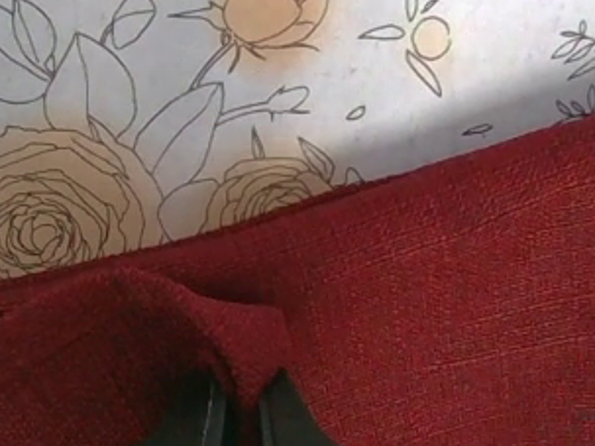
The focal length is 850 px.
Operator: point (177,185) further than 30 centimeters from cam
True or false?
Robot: false
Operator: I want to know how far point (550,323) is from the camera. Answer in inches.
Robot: 6.5 inches.
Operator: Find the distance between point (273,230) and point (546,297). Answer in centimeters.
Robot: It's about 5.5 centimeters.
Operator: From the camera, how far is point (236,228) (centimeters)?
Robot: Close to 15.1 centimeters.
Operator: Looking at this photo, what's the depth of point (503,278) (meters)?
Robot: It's 0.159 meters away.
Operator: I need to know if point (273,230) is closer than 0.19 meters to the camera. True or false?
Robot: true
